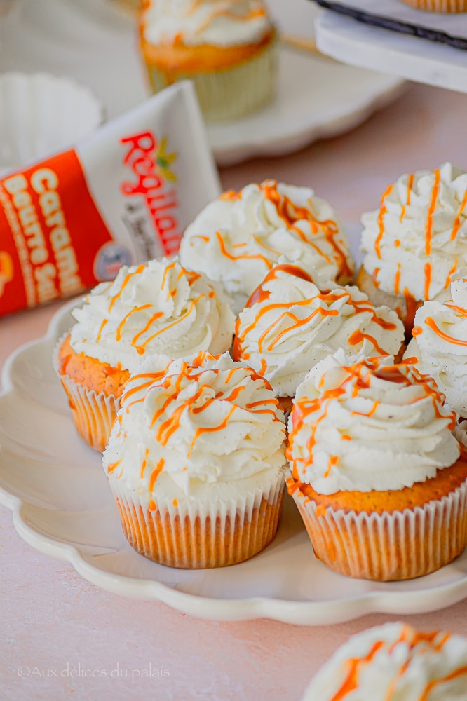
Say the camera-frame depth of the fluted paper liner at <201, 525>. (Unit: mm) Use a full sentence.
Looking through the camera, the fluted paper liner at <201, 525> is about 518 millimetres away.
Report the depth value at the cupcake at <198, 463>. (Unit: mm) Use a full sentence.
From the viewpoint of this photo, the cupcake at <198, 463> is 506 millimetres away.
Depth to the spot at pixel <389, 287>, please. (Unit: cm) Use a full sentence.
Looking through the camera, the spot at pixel <389, 287> is about 62.3 centimetres away.
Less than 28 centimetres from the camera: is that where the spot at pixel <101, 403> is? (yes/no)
no
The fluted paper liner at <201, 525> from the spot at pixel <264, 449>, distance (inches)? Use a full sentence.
The real-world distance between the fluted paper liner at <201, 525> and the spot at pixel <264, 449> is approximately 1.5 inches.
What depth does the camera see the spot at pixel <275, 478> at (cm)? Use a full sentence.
The spot at pixel <275, 478> is at a depth of 52.2 centimetres.
